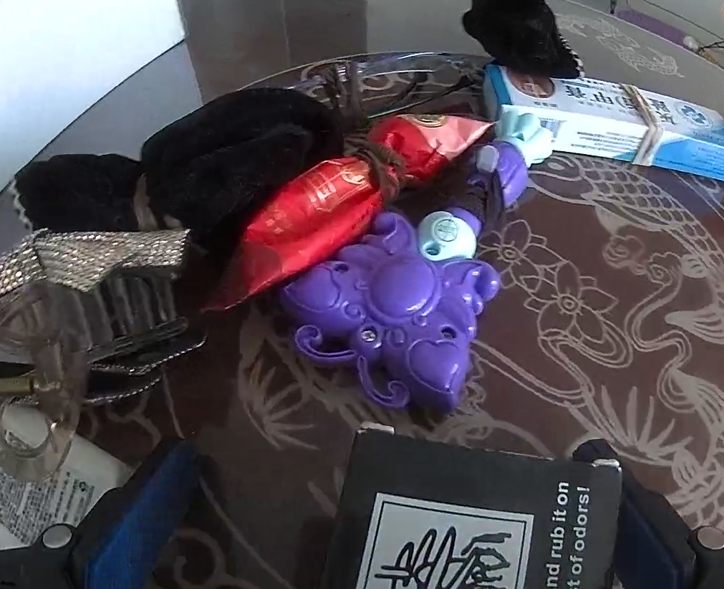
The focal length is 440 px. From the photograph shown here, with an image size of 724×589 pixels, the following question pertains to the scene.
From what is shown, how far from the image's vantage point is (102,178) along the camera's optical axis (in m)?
0.110

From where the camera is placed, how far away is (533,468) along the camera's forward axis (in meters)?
0.076

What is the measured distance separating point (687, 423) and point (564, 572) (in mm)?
77

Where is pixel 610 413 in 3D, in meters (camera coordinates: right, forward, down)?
(0.072, 0.110, 0.034)

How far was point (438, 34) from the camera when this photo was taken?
0.802 feet

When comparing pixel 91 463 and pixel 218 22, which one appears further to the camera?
pixel 218 22

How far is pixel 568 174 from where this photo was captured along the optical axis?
0.166 m

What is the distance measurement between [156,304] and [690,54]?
1.453 ft

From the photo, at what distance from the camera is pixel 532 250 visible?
0.143 metres

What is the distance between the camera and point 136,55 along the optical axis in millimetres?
239

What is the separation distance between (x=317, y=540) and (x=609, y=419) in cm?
8.7

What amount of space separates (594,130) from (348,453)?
0.520ft

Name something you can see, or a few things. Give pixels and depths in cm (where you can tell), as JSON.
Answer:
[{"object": "purple toy", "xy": [396, 317], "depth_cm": 10.7}, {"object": "hair clip", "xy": [38, 339]}]

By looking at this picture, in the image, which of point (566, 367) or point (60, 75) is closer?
point (566, 367)

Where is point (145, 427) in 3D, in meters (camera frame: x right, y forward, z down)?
(-0.064, 0.113, 0.038)

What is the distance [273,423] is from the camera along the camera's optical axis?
0.114m

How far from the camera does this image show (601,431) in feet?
0.351

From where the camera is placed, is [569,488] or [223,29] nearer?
[569,488]
